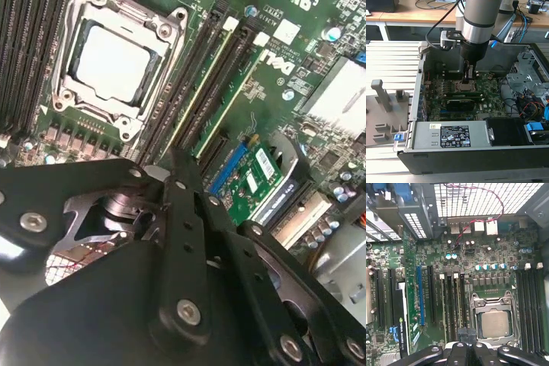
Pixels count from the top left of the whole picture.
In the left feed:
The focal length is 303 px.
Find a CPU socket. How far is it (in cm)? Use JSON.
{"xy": [112, 62], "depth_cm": 20.6}
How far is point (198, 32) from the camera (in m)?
0.20
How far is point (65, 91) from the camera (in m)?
0.22
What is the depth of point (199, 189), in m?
0.14
